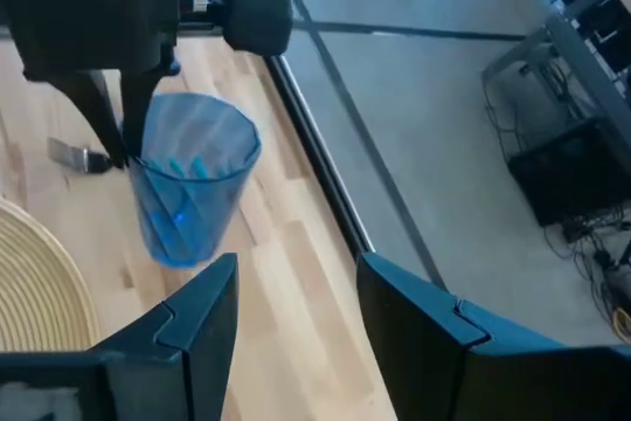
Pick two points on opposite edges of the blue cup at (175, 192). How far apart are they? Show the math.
Real span ≈ 12.5 cm
Edge pixels: (149, 251), (218, 100)
Apparent span = √((218 − 149)² + (251 − 100)²) = 166 px
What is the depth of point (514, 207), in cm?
225.2
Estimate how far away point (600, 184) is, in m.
2.020
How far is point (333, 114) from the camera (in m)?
1.887
